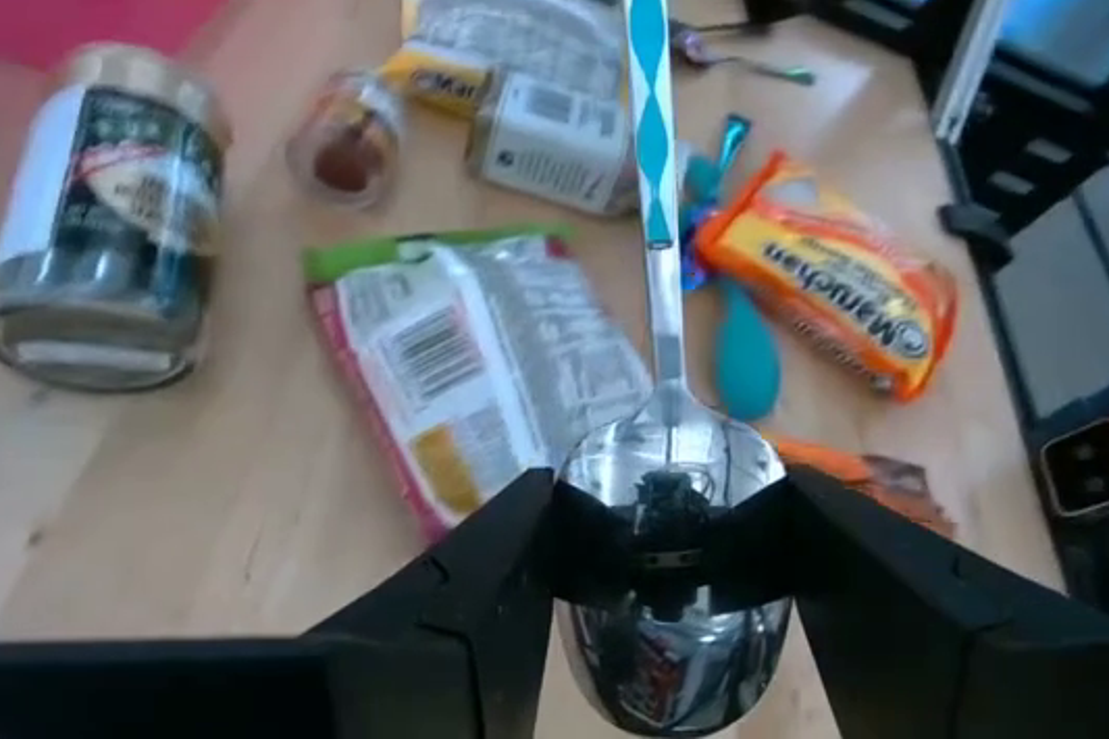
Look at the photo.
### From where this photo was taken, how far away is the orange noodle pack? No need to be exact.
34 centimetres

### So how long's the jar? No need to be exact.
12 centimetres

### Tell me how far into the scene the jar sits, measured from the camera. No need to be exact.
20 centimetres

